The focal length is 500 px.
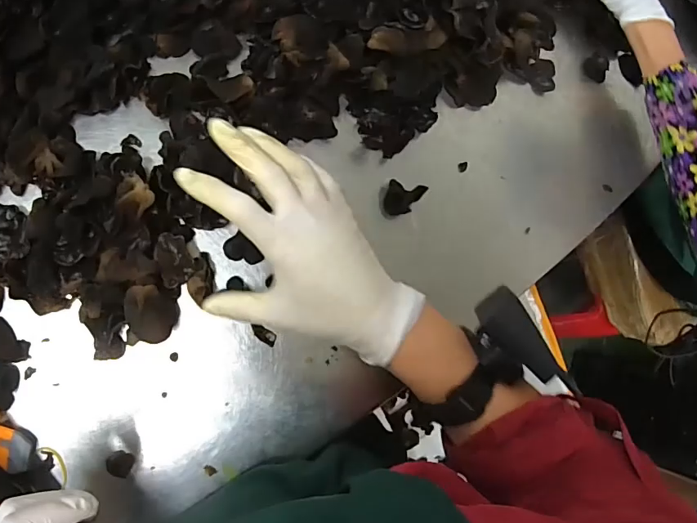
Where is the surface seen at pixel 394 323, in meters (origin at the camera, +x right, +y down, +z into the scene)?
(0.030, 0.040, 0.330)

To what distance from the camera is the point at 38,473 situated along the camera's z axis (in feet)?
1.047

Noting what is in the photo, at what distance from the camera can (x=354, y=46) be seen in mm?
380

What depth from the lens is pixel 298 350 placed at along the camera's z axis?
388 millimetres

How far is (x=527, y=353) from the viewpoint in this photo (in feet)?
1.073

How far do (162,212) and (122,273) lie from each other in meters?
0.052

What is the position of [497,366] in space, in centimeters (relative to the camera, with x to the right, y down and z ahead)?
(10.2, 6.7, 32.4)

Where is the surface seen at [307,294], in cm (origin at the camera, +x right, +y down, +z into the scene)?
(-2.7, 2.1, 32.2)

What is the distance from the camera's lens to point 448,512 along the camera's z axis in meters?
0.223

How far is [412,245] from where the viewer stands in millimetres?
421

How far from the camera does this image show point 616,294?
33.25 inches

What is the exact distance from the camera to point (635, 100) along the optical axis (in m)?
0.519

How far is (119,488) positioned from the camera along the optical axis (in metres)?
0.347
